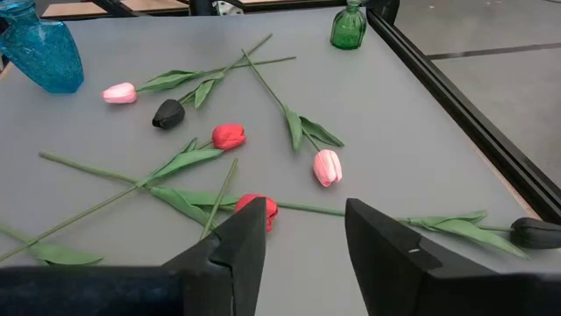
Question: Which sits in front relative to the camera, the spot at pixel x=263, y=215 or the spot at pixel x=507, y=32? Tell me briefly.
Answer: The closer one is the spot at pixel x=263, y=215.

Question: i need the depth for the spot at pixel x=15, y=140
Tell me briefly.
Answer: About 15.2 inches.

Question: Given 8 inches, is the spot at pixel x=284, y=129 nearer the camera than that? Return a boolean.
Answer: false

